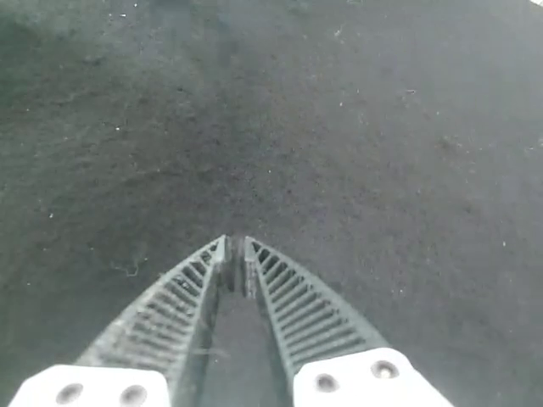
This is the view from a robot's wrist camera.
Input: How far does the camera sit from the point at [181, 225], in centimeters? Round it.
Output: 19
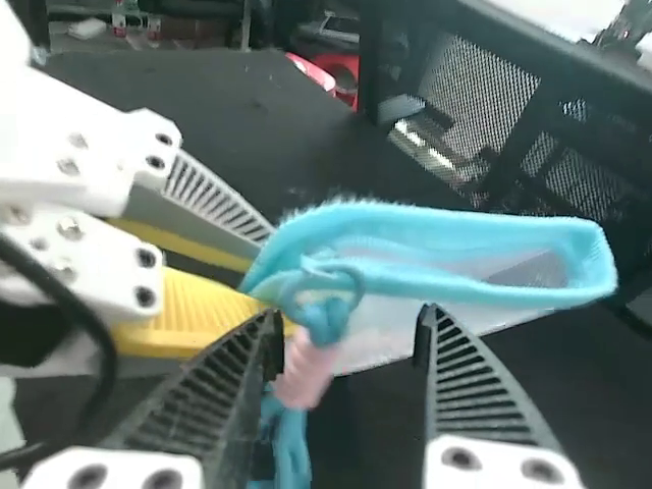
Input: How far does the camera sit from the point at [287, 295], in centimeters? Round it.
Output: 14
